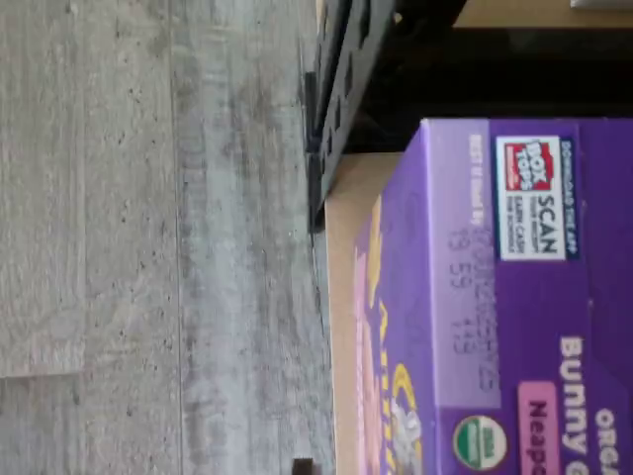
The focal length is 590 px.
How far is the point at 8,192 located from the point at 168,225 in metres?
0.10

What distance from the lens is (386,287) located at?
187 millimetres

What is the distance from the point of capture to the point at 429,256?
0.12 m

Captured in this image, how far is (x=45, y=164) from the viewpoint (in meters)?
0.38

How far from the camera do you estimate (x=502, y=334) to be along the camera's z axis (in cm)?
12.1

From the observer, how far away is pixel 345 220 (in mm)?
320

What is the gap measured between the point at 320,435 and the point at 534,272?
282 millimetres

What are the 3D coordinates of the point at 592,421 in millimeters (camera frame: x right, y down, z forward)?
(52, 34, 117)

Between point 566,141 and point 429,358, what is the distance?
5.4 centimetres

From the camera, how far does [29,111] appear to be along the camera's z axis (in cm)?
38.6

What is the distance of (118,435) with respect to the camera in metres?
0.36

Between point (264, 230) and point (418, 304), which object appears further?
point (264, 230)

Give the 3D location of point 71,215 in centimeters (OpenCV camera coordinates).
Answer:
(-16.0, -2.1, 37.9)

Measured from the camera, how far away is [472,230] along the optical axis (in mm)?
125

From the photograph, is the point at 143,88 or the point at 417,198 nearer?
the point at 417,198

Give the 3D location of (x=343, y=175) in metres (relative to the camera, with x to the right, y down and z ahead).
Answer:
(0.010, -0.040, 0.325)

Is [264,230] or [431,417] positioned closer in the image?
[431,417]

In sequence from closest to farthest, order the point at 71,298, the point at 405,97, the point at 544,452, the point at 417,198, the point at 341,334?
the point at 544,452
the point at 417,198
the point at 405,97
the point at 341,334
the point at 71,298

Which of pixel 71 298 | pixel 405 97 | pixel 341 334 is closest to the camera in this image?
pixel 405 97

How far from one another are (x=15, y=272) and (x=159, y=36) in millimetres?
178

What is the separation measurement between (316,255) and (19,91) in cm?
21.9

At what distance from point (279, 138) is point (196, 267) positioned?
0.335 ft

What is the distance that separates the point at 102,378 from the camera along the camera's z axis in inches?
14.47
